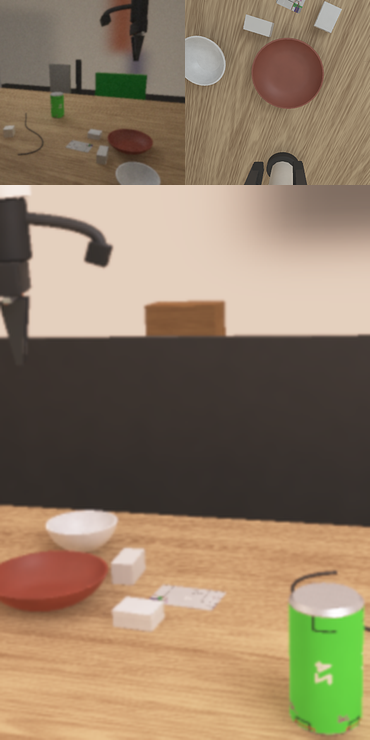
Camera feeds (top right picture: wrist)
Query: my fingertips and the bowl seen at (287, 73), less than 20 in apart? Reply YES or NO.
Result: YES.
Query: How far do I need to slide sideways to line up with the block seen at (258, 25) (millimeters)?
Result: 54 left
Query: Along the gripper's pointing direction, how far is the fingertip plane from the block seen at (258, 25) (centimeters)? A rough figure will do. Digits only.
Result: 27
